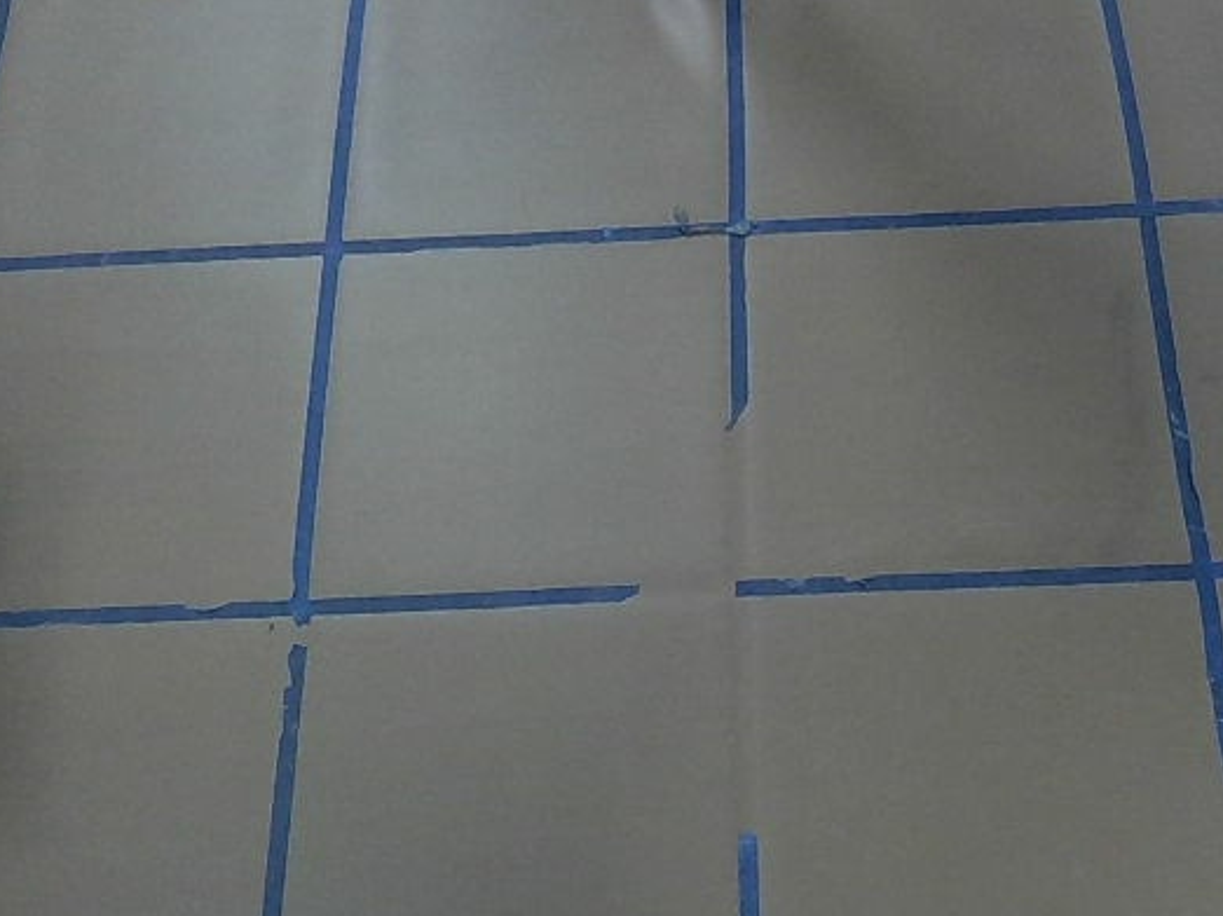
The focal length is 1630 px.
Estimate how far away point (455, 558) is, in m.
0.901
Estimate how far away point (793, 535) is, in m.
0.899
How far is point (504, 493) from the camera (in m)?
0.915
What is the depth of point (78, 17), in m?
1.085
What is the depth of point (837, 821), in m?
0.830
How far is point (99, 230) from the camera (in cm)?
100.8
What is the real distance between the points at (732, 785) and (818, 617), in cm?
10.5
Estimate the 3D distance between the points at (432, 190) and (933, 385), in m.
0.334
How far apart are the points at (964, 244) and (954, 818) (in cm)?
35.5
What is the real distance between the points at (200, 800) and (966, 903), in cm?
40.0
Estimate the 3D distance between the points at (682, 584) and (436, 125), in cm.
36.4
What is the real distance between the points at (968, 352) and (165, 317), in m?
0.482
